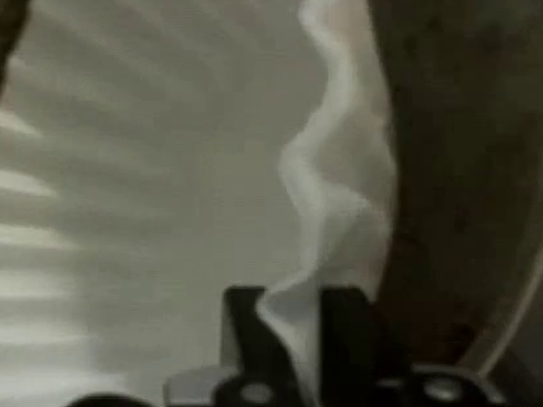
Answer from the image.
[request] I need to know which of pixel (151, 20) and pixel (376, 319) is farther from the camera.
[reply] pixel (151, 20)
[request] Depth reading at pixel (357, 359) (millimetres)?
[reply] about 145 millimeters
[request] At what distance from the camera does the silver saucepan at (479, 96) appear (millimetres)?
[reply] about 228 millimeters
[request] Please tell me the depth of the white paper bowl at (145, 161) as seen from the camera. (in millimetres)
[reply] about 216 millimeters
